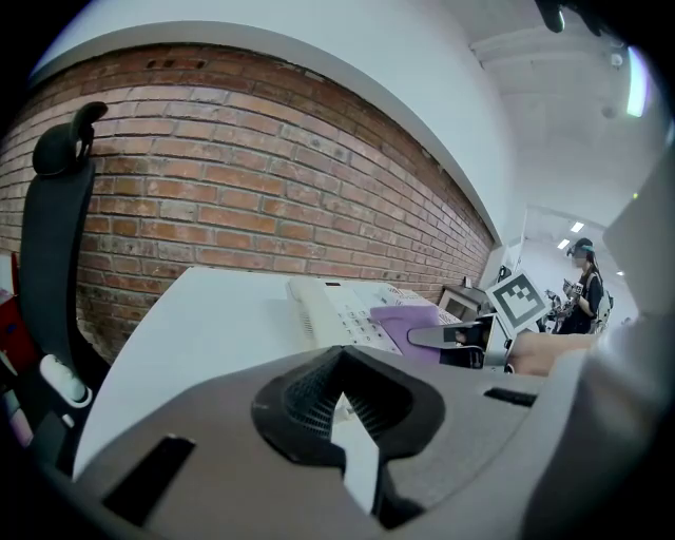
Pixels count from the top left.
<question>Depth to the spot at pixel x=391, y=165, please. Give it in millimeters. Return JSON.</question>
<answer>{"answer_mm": 588}</answer>
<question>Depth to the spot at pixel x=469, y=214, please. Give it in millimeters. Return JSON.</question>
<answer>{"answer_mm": 1077}</answer>
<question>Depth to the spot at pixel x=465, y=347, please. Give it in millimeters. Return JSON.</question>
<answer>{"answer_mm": 161}</answer>
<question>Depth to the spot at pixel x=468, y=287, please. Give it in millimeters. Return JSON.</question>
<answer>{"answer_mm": 1415}</answer>
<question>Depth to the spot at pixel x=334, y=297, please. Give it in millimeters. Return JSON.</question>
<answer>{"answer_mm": 322}</answer>
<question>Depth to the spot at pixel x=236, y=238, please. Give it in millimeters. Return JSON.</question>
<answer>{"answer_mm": 427}</answer>
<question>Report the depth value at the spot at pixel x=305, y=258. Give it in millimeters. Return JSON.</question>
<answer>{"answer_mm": 554}</answer>
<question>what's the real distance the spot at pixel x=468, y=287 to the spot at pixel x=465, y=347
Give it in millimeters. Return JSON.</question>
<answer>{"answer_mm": 1750}</answer>
